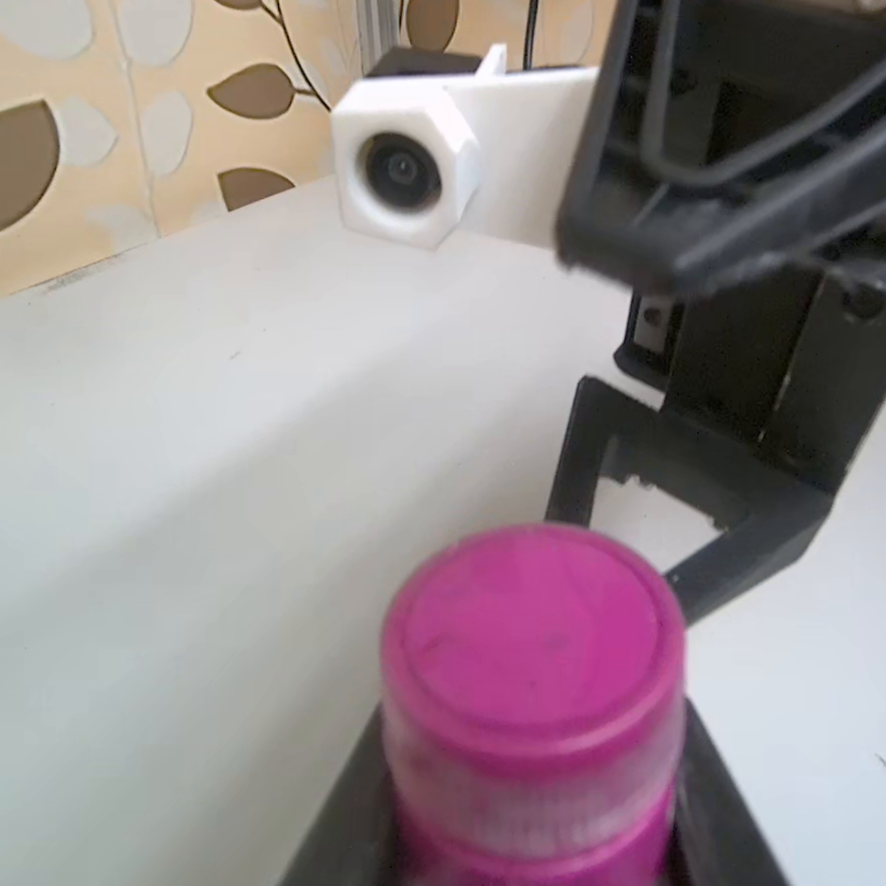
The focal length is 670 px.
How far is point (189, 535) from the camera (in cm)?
34.0
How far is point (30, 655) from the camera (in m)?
0.284
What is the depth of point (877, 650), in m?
0.302
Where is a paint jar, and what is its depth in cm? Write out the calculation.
Position in the image: (535, 687)
Opposite edges: (382, 738), (684, 738)
Size in the image = 684 - 382 = 302 px
Real size ≈ 3.2 cm
Depth = focal length × real size / size in the image = 670 × 3.2 / 302 = 7.1 cm
